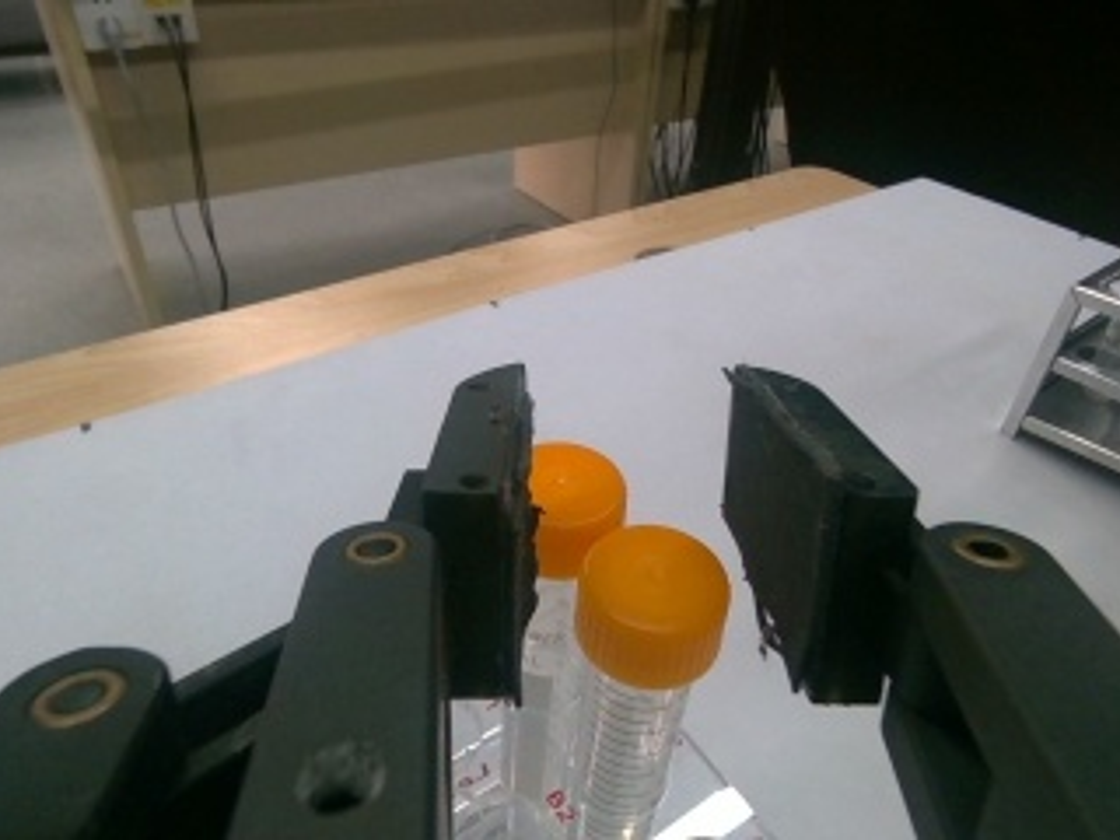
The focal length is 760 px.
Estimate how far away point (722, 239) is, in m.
0.490
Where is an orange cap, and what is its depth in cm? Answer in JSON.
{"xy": [652, 586], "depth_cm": 10.2}
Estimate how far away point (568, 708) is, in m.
0.137
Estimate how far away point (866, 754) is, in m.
0.212
